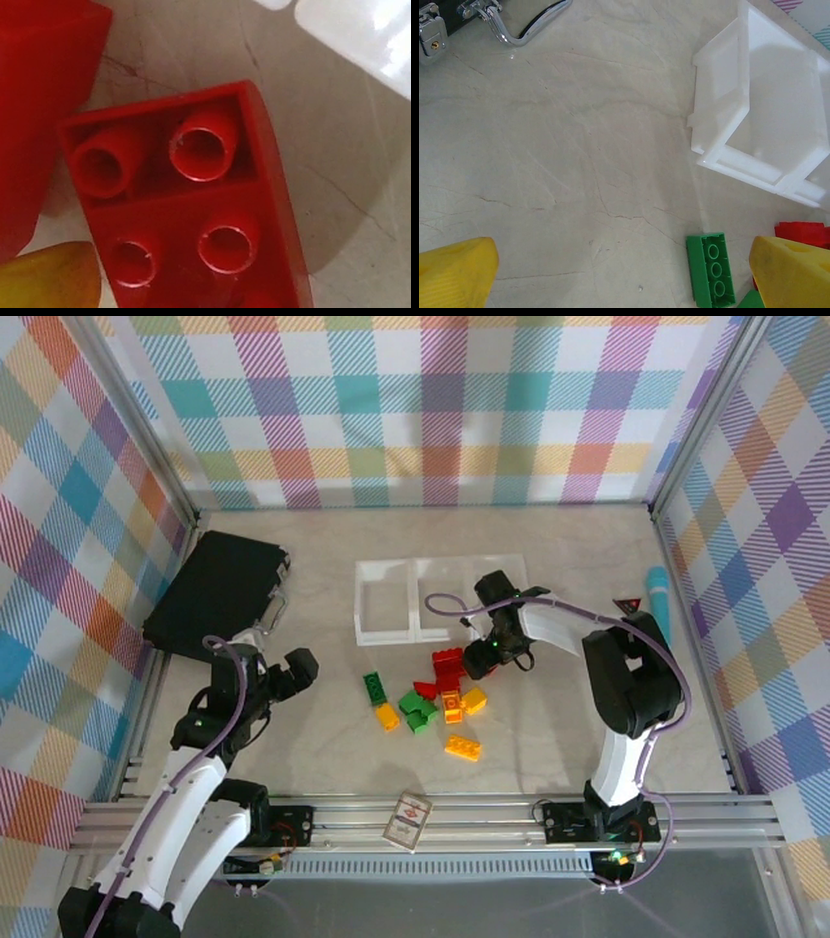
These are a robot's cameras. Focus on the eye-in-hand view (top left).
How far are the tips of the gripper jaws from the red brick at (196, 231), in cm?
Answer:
Right now, the red brick at (196, 231) is 2.4 cm from the gripper tips.
